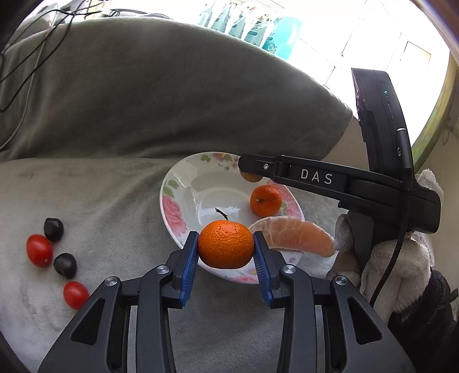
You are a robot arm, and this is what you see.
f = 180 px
> Could you tell me the width of the small dimpled orange mandarin located at (x=225, y=244) (metres)? Leave out the unit.
0.04
> How far from the camera would you say the grey plush blanket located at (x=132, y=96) is (metres)? Leave out the unit.
0.19
> Tell me how far into the scene the small dimpled orange mandarin located at (x=225, y=244) sits, measured from the camera. Measure in metres. Leave out the unit.
0.10
